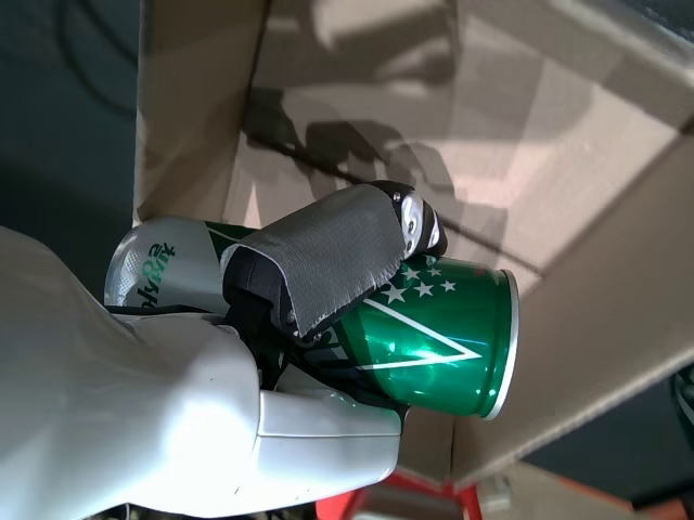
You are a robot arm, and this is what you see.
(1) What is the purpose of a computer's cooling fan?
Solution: A cooling fan moves hot air away from the internal components to prevent overheating.
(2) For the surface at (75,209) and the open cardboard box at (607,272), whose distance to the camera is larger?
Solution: surface at (75,209)
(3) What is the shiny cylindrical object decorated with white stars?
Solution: A beverage can.
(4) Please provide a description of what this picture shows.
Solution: A white and black robotic gripper is holding a shiny green and silver can above an open cardboard box.
